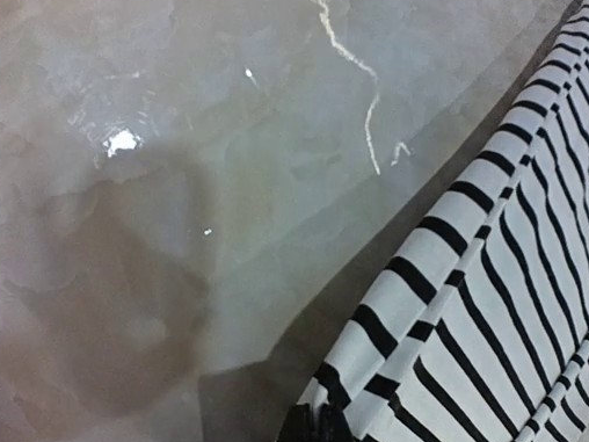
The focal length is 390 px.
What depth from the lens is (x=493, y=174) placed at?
135mm

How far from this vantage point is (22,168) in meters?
0.092

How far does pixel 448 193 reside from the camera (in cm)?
13.4

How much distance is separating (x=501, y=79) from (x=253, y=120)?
0.123m

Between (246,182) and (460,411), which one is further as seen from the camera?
(460,411)

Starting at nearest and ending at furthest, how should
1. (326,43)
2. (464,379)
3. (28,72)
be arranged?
1. (28,72)
2. (326,43)
3. (464,379)

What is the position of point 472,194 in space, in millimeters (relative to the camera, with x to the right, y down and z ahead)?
(63, -9, 130)

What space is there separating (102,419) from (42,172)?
0.254 ft

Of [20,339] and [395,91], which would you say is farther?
[395,91]

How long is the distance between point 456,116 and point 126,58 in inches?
4.92

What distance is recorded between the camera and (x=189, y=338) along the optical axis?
11.5cm

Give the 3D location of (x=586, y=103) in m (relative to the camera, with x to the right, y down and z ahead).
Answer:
(0.169, -0.069, 0.179)

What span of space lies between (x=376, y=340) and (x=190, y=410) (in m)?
0.064

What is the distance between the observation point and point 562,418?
0.664ft

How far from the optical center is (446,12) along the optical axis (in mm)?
144

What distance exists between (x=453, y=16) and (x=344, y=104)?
7.4 cm

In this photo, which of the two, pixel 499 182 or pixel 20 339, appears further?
pixel 499 182

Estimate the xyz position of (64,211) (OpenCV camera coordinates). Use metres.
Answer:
(-0.065, -0.003, 0.098)

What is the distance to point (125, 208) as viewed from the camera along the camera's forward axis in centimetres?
10.5

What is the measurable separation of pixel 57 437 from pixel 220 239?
0.285 feet

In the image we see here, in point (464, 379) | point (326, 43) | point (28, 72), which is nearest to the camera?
point (28, 72)

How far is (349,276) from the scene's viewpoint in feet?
0.443

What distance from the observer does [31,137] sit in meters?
0.093
